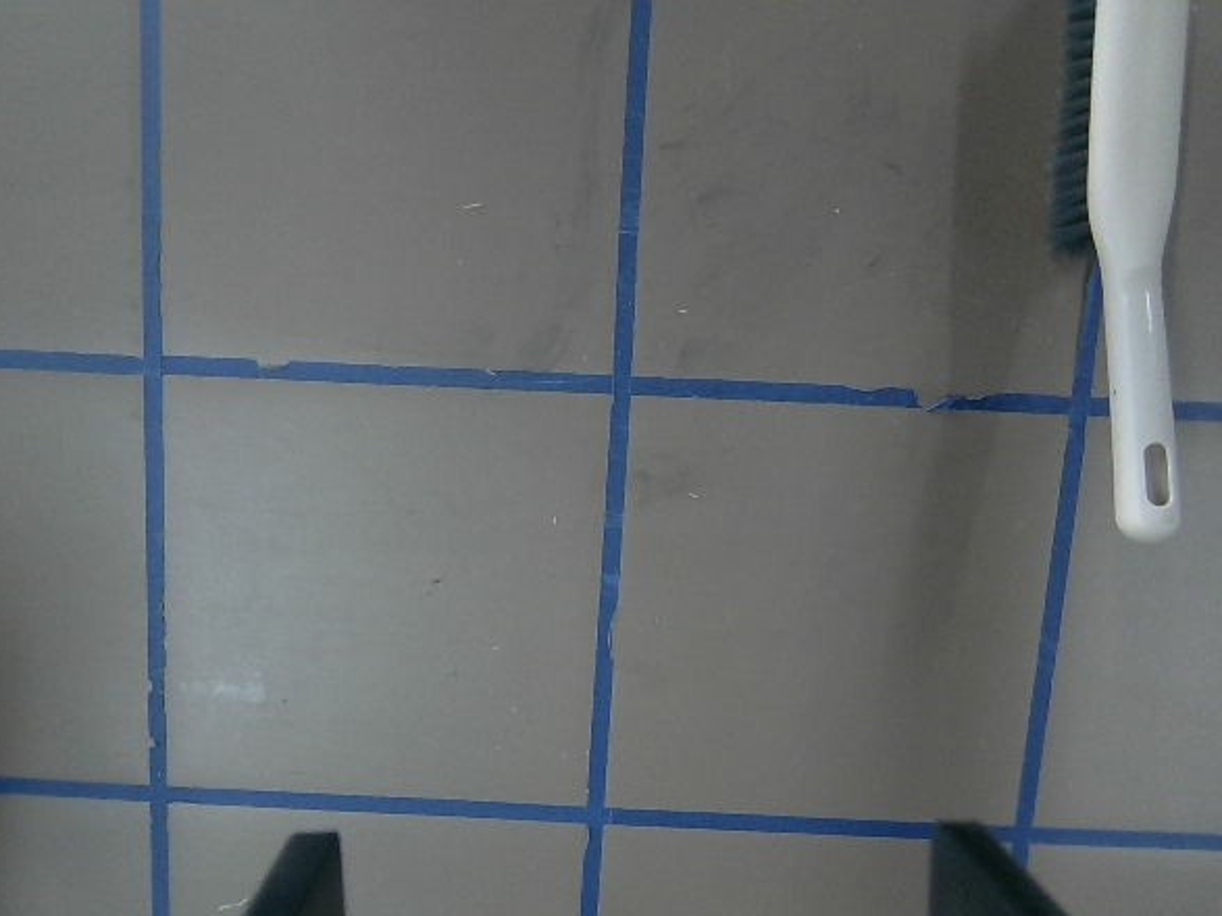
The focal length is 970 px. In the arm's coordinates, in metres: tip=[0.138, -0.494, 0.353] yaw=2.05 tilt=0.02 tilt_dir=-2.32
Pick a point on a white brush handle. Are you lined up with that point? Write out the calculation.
White brush handle: at (1141, 32)
Spot straight below the gripper: (592, 551)
Error right in the image ≈ 0.242 m
Error up in the image ≈ 0.234 m
Image right, in the arm's axes = (cos(yaw), sin(yaw)) = (cos(2.05), sin(2.05)) = (-0.461, 0.887)
Image up, in the arm's axes = (-sin(yaw), cos(yaw)) = (-0.887, -0.461)
Move = error right × image right + error up × image up = 0.242 × (-0.461, 0.887) + 0.234 × (-0.887, -0.461) = (-0.319, 0.107) m
Goal = tip + move = (0.138, -0.494) + (-0.319, 0.107) = (-0.181, -0.387) m
Distance to move = √((-0.319)² + 0.107²) = 0.336 m
Lined up (within 0.02 m)? 0.336 ≥ 0.02, so no
